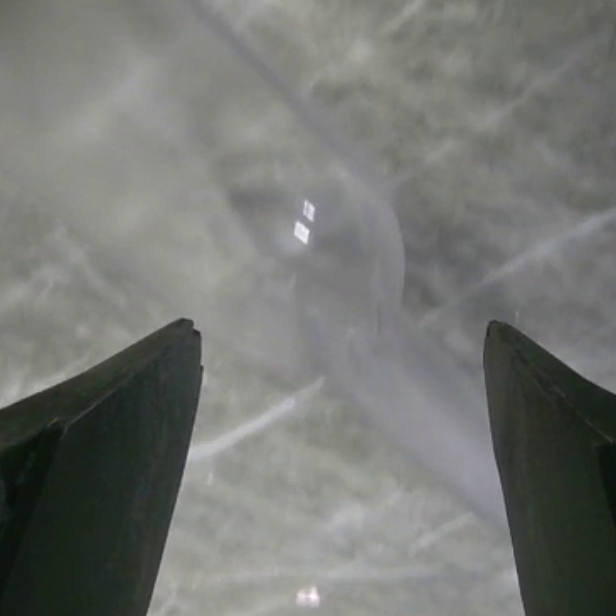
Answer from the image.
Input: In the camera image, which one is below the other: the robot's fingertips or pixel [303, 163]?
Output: The robot's fingertips.
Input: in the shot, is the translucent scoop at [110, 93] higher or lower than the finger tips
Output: Higher.
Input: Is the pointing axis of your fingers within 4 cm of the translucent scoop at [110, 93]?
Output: No.
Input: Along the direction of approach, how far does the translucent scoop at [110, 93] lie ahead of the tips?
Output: 0.064 m.
